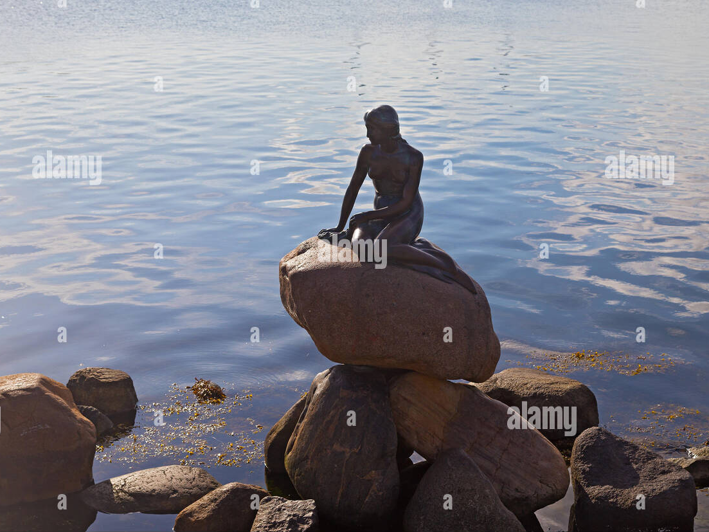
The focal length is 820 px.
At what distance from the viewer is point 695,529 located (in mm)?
8778

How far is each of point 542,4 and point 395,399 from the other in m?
54.0

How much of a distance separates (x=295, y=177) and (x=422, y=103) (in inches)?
419

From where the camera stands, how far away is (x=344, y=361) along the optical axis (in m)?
9.52

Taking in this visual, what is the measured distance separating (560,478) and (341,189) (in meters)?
13.6

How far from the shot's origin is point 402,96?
3324 centimetres

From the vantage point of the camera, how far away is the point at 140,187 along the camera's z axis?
22373 mm

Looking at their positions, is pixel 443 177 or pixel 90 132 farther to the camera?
pixel 90 132

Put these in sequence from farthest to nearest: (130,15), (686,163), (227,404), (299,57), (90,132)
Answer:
(130,15) > (299,57) > (90,132) > (686,163) > (227,404)

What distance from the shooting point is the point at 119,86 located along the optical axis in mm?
35879

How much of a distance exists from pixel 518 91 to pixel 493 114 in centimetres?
458

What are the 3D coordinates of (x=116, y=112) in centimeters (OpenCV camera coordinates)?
(-899, -578, 3108)

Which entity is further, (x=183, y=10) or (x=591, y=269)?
(x=183, y=10)

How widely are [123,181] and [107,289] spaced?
7.59 m

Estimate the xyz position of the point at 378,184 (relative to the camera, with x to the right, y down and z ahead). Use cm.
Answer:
(29, -99, 993)

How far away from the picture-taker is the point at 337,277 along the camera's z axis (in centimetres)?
925

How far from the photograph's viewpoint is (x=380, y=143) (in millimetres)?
9773

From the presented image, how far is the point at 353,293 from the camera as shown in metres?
9.14

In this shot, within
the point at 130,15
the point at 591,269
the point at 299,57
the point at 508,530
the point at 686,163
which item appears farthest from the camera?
the point at 130,15

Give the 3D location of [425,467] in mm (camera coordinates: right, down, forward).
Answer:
(846, 2392, 9669)

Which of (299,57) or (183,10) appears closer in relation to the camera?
(299,57)

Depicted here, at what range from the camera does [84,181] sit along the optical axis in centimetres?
2337

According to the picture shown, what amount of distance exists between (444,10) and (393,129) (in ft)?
160
